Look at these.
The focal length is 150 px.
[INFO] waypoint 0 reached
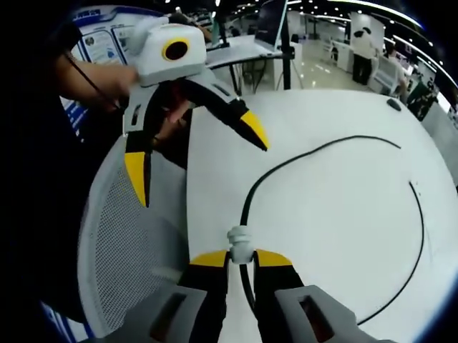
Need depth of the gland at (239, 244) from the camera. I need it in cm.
11.6 cm.
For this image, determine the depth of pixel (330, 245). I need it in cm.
19.8 cm.
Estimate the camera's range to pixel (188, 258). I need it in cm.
24.9 cm.
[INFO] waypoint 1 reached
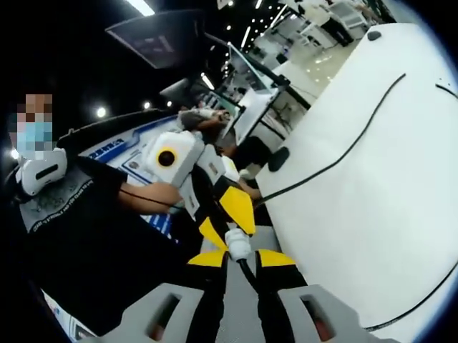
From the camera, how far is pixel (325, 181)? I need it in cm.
29.7 cm.
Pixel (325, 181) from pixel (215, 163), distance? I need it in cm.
26.3 cm.
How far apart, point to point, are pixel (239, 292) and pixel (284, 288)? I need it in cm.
25.9 cm.
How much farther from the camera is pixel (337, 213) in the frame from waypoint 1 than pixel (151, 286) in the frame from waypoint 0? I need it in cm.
4.9 cm.
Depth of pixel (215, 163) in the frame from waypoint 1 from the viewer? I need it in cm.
16.4 cm.
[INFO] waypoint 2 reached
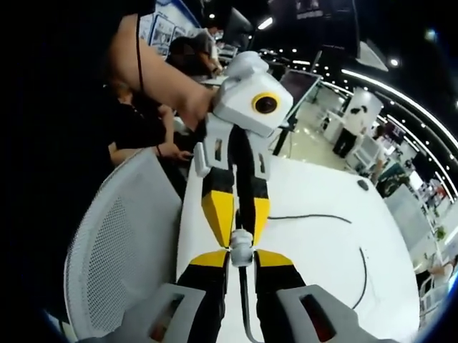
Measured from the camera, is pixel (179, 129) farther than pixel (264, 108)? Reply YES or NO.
YES.
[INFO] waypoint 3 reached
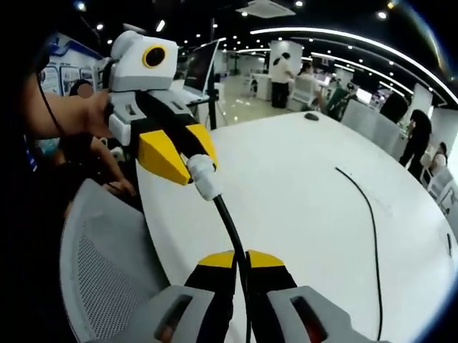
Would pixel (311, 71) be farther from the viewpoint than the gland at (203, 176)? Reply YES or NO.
YES.
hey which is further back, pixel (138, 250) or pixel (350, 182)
Pixel (350, 182).
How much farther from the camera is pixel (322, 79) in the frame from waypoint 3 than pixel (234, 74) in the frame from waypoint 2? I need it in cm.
246.5 cm.
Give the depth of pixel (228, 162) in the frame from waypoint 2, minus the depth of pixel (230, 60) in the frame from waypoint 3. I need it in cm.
-450.5 cm.
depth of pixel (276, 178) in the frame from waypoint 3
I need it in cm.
40.3 cm.
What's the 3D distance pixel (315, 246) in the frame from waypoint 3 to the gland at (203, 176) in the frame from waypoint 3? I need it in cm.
28.0 cm.
